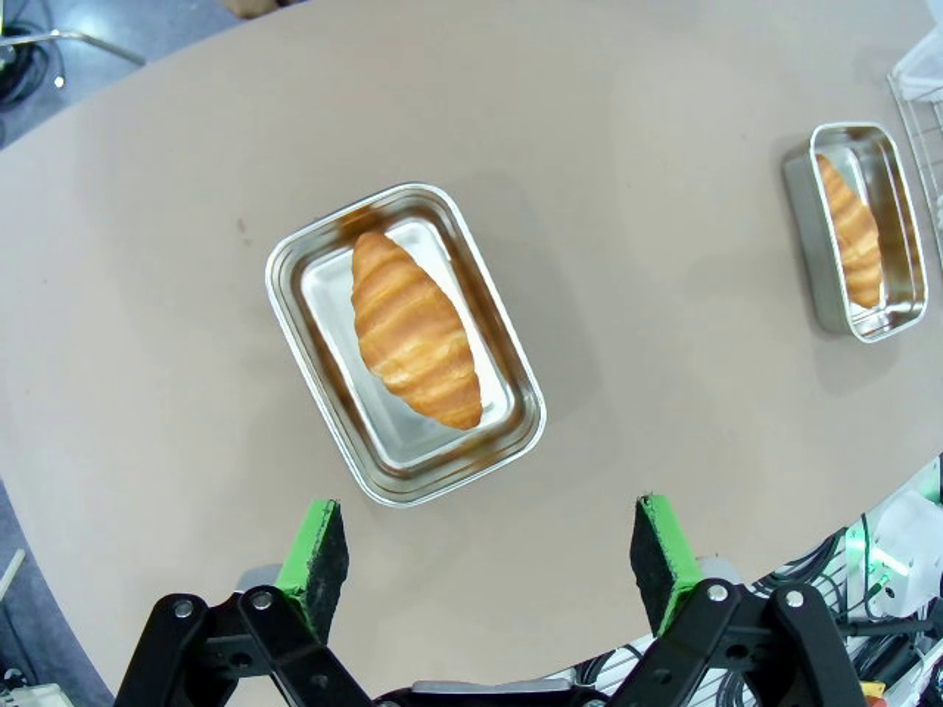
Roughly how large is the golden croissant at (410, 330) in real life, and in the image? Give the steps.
Actual size ~ 12.2 cm
Endpoints: (386, 238), (433, 418)
Apparent size = sqrt((433 - 386)**2 + (418 - 238)**2) = 186 px
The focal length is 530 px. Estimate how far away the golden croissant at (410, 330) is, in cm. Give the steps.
Depth = focal length * actual size / apparent size = 530 * 12.2 / 186 = 34.8 cm
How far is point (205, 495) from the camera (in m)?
0.366
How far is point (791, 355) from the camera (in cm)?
40.5
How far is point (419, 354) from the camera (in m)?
0.330
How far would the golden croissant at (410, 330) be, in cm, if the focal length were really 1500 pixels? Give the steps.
Depth = focal length * actual size / apparent size = 1500 * 12.2 / 186 = 98.4 cm
